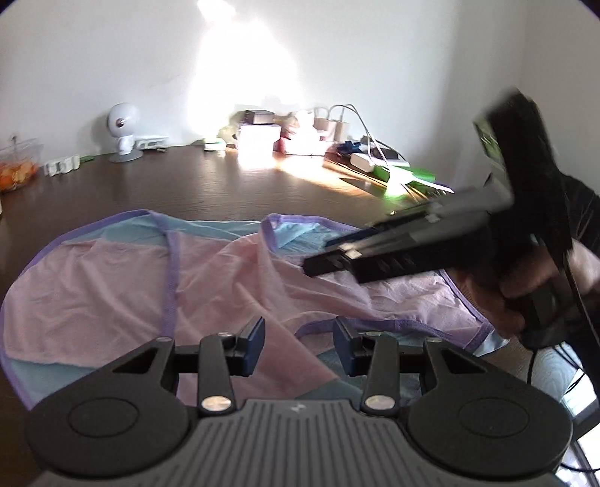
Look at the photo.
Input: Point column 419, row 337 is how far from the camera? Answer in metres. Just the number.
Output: 0.239
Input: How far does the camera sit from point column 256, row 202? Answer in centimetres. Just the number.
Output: 40.5
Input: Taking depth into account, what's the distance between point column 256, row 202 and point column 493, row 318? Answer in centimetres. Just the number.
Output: 34.1
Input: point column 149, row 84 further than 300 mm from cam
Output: Yes.
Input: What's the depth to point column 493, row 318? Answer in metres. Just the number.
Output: 0.144
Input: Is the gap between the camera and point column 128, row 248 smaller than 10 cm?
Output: No.
